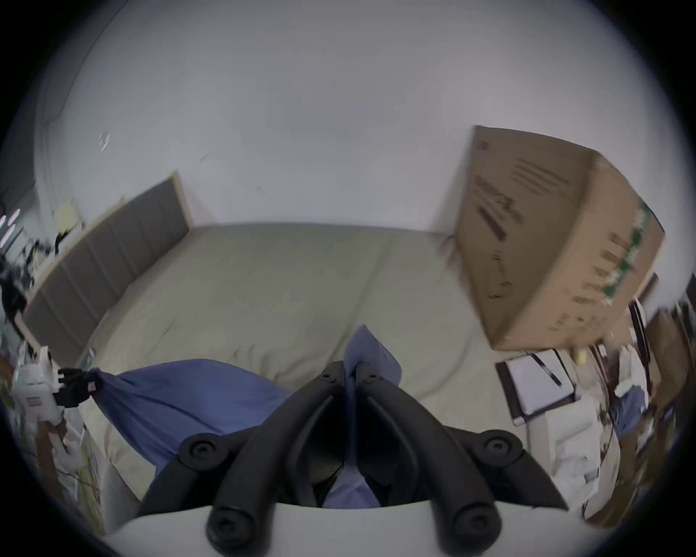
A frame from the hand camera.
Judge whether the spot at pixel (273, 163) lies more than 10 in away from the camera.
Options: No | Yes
Yes

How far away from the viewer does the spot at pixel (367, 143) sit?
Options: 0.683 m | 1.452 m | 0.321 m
0.683 m

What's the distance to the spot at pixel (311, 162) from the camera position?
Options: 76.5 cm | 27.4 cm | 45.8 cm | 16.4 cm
76.5 cm

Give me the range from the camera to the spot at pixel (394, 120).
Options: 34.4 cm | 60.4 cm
60.4 cm

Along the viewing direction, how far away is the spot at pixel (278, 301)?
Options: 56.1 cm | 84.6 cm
56.1 cm

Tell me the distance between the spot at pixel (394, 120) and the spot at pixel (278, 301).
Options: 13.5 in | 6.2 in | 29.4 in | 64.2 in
29.4 in

